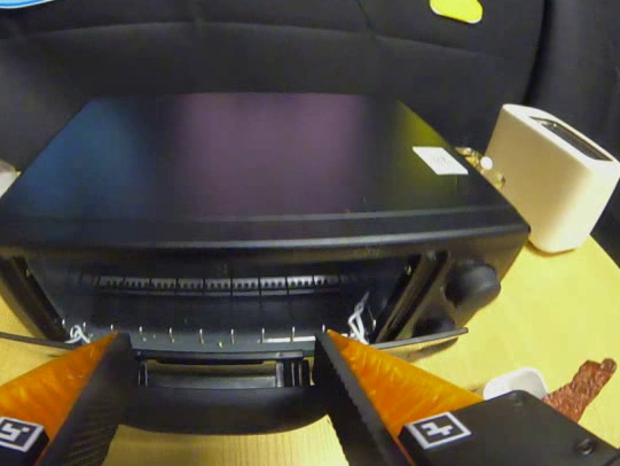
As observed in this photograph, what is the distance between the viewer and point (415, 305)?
244 mm

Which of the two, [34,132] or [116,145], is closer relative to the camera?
[116,145]

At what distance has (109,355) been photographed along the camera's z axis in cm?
11.8

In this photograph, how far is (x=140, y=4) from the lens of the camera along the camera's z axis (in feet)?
1.552

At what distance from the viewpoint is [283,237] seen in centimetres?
17.7

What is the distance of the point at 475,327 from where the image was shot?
35.2 centimetres

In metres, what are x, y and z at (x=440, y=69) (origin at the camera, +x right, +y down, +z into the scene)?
(0.304, -0.384, 0.710)

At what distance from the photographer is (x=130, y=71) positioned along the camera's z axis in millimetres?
553

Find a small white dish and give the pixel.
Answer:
(515, 383)

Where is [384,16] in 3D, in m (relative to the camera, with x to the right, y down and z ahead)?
(0.170, -0.459, 0.601)

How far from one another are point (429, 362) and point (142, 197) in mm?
290

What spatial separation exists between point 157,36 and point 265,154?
1.614 feet

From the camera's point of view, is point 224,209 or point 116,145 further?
point 116,145

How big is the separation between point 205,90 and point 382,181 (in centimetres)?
52.4

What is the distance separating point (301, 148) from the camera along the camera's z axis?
24.5 cm

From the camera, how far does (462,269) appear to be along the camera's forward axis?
0.220 meters

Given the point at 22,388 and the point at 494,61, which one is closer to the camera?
the point at 22,388

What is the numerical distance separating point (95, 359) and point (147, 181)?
0.397ft
